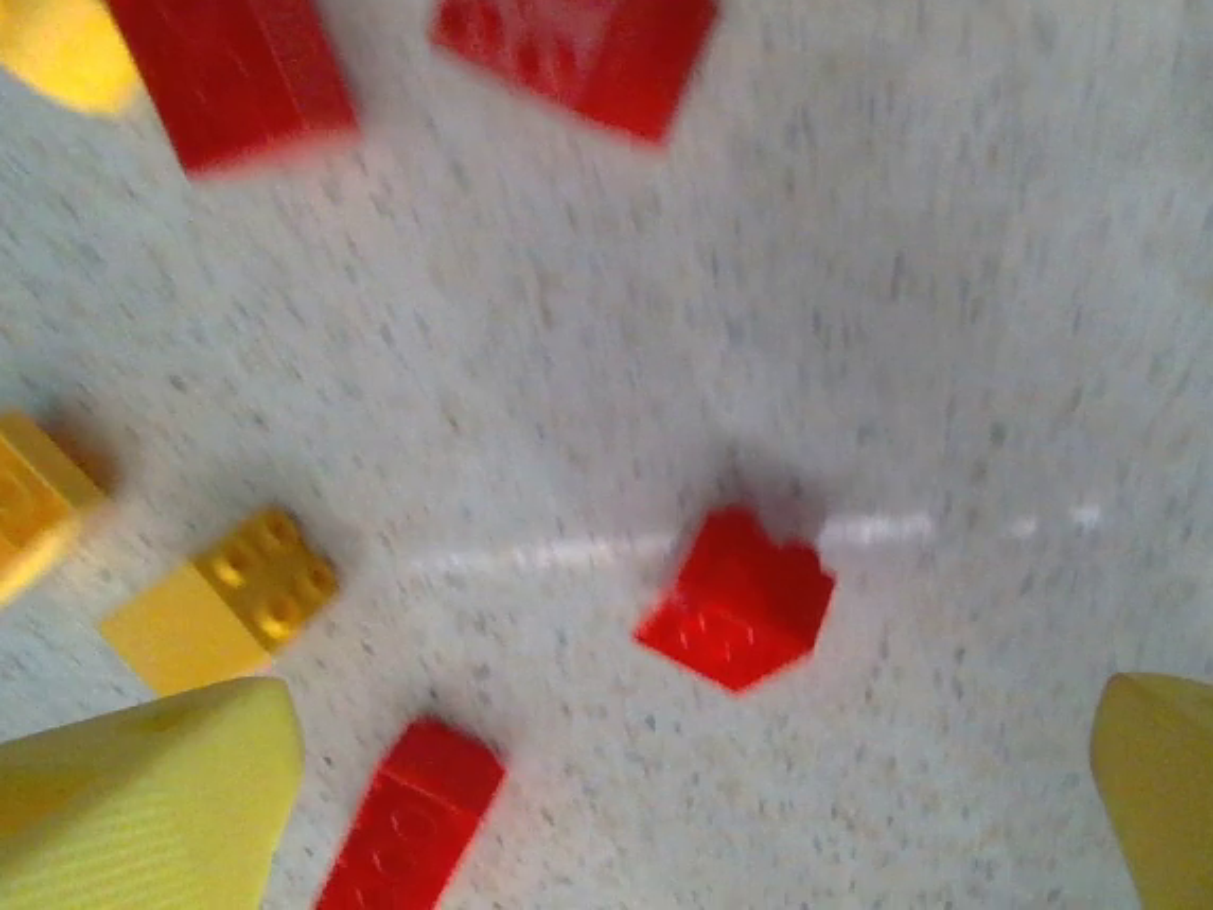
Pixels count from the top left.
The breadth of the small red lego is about 31 mm.
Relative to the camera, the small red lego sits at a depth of 170 mm.
